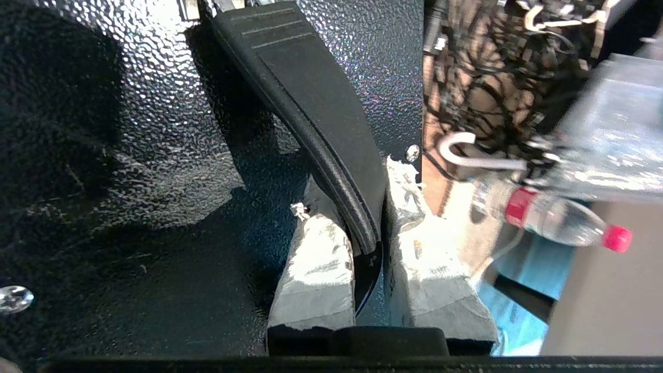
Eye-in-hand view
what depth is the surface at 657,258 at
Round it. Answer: Roughly 50 centimetres
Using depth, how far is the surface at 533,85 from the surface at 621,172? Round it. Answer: Roughly 34 centimetres
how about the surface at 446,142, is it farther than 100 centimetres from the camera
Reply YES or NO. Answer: NO
